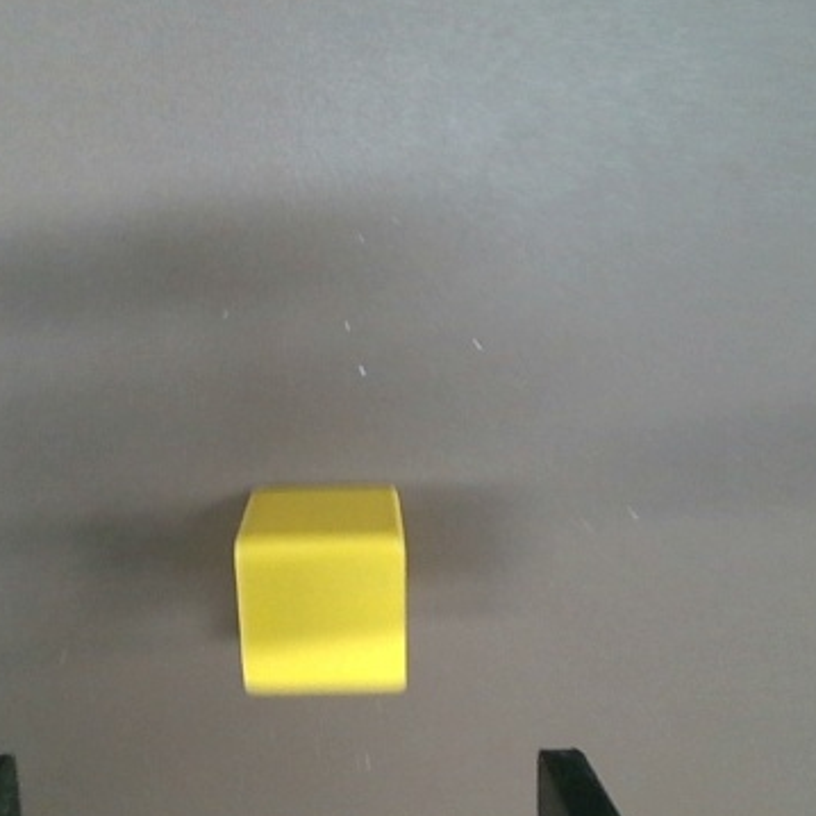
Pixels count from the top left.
The distance separating the yellow block from the fingertips is 4 in.
